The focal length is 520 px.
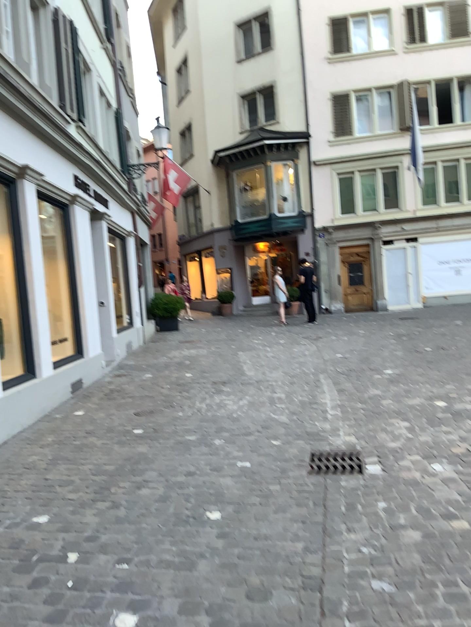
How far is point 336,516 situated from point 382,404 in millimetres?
2317

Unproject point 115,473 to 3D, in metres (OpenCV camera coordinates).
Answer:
(-0.84, 1.18, 3.70)

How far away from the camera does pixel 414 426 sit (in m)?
4.29

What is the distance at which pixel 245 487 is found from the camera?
132 inches

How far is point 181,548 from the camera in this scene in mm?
2572

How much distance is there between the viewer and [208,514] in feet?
9.68

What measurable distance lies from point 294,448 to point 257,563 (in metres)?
1.71

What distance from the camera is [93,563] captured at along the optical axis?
8.12 feet

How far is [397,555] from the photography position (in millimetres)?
2385

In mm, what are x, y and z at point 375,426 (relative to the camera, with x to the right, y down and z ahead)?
(1191, 1012, 4422)

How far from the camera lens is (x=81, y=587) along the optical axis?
228 centimetres

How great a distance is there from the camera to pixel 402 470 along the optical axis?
3426 mm

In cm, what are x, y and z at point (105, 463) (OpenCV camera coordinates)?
(-97, 117, 392)

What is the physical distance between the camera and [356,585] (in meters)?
2.18
